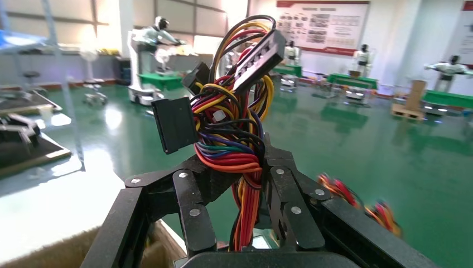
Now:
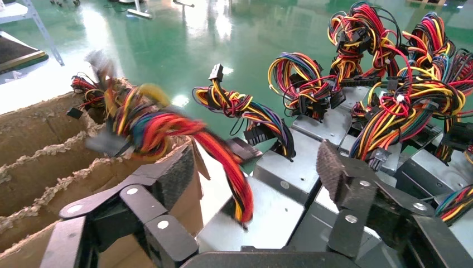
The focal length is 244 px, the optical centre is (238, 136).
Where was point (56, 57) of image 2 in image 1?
[78, 155]
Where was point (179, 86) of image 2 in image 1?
hidden
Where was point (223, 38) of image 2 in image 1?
hidden
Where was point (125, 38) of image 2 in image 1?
[140, 135]
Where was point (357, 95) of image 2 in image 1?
hidden
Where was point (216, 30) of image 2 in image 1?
hidden
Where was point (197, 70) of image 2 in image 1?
hidden
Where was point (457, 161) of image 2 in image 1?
out of view
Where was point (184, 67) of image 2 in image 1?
hidden
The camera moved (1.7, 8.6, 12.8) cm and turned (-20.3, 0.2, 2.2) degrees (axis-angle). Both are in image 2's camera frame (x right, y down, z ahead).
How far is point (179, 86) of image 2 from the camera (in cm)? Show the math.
Same point in image 1: hidden, so can't triangulate
Estimated depth ~ 216.3 cm
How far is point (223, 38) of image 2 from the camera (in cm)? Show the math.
Same point in image 1: hidden, so can't triangulate
Estimated depth ~ 292.5 cm
